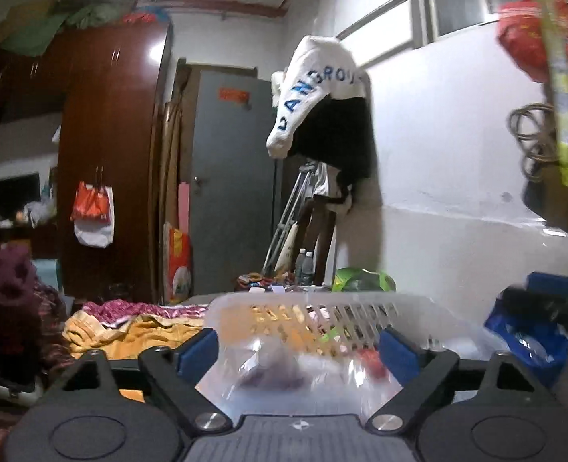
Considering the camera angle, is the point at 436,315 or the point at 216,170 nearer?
the point at 436,315

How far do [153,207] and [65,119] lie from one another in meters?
1.085

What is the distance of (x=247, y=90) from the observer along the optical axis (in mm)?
2490

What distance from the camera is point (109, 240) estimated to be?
6.330 ft

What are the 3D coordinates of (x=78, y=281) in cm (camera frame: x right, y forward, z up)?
(-163.0, 192.4, -34.5)

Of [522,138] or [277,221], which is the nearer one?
[522,138]

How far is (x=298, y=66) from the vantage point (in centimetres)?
110.3

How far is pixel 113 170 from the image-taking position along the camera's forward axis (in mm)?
1941

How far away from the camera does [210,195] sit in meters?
2.537

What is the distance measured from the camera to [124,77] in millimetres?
1838

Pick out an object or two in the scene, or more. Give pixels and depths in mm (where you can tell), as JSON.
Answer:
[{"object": "brown wardrobe", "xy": [110, 160], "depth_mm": 1921}, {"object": "blue bag", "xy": [530, 341], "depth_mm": 511}, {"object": "yellow cloth", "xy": [137, 332], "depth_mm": 901}, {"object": "clear plastic bag", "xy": [274, 365]}, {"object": "translucent white slotted basket", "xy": [319, 305], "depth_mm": 342}, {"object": "grey door", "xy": [234, 180], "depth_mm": 2591}]

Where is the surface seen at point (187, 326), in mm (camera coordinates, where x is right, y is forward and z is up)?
(-350, 994, -336)

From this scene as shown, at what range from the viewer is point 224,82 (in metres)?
2.416

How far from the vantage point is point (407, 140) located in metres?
1.068

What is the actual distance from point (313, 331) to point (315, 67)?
113.5 centimetres

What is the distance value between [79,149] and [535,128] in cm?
251.8

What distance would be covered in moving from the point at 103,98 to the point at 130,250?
1.211 meters

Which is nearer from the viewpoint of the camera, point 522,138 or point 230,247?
point 522,138
